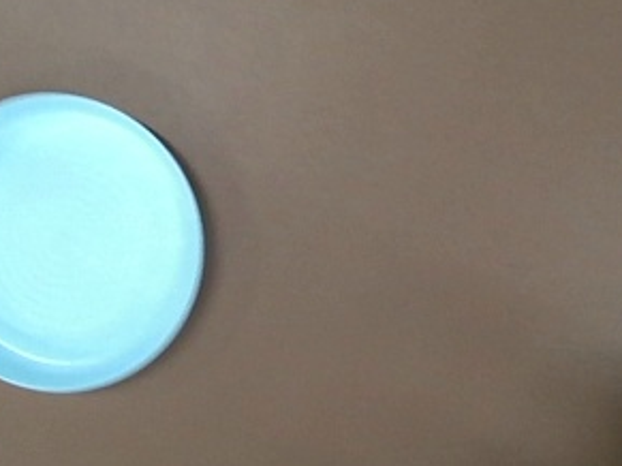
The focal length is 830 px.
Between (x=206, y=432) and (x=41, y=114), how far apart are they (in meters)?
0.227

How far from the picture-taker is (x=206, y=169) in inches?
20.84

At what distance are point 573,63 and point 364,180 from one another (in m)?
0.149

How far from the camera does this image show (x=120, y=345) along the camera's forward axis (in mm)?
530

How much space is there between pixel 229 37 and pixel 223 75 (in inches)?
0.95

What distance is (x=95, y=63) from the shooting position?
531 mm

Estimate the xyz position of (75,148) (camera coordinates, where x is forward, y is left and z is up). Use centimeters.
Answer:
(52.9, 14.7, 5.3)

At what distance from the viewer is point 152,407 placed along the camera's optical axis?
0.540m

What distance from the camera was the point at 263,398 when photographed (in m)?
0.534

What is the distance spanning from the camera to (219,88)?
0.526 metres

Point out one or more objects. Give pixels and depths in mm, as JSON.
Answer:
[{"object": "blue plate", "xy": [58, 242], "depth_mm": 533}]

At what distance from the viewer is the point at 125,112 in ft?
1.743

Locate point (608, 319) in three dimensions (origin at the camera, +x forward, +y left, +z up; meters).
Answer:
(0.514, -0.188, -0.055)

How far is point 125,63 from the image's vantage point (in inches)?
20.85

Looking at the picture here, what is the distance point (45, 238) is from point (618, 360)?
0.371m
